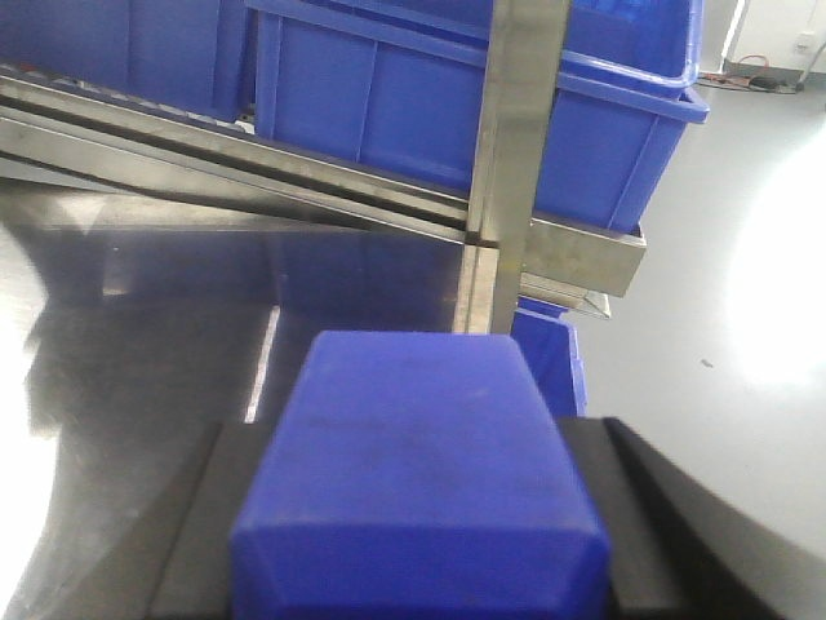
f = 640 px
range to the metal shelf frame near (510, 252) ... 65.4 cm.
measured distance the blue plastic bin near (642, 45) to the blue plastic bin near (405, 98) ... 36.1 cm.
